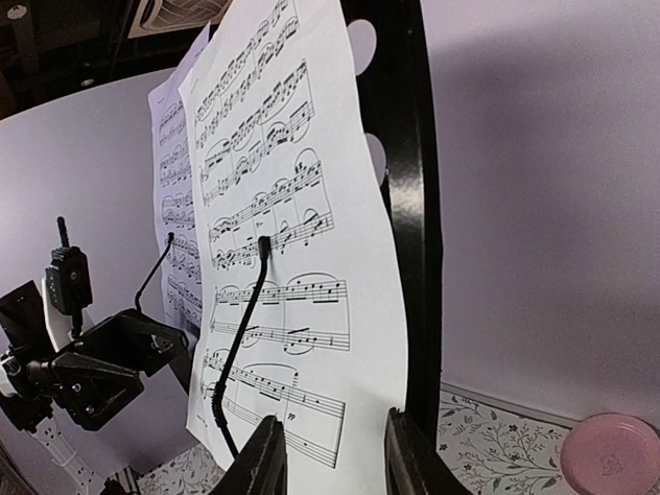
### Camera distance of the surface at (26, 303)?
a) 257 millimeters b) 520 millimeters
a) 257 millimeters

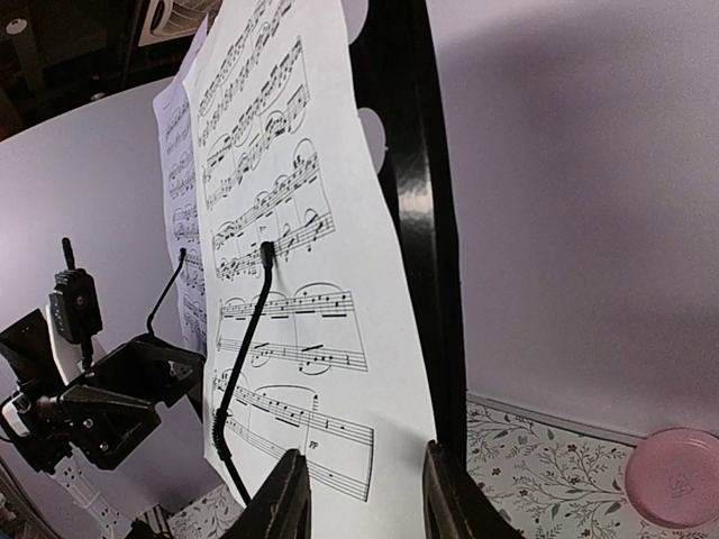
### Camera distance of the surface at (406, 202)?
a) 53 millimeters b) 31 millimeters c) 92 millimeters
c) 92 millimeters

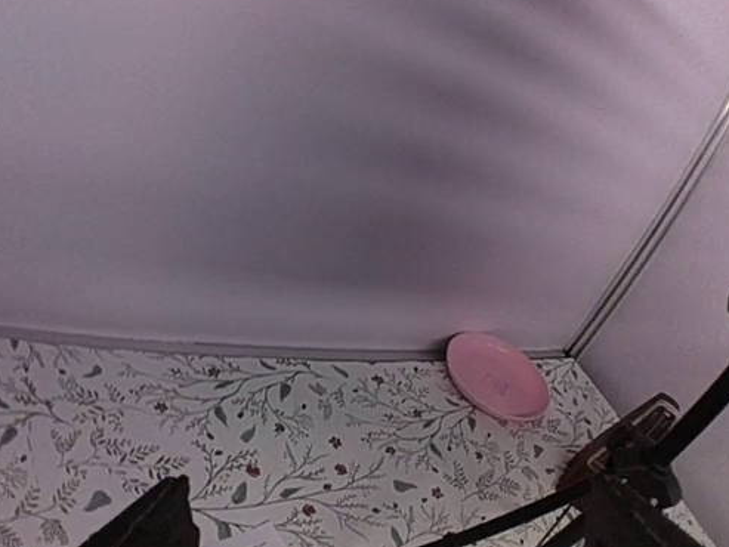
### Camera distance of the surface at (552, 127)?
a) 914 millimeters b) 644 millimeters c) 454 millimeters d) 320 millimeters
b) 644 millimeters

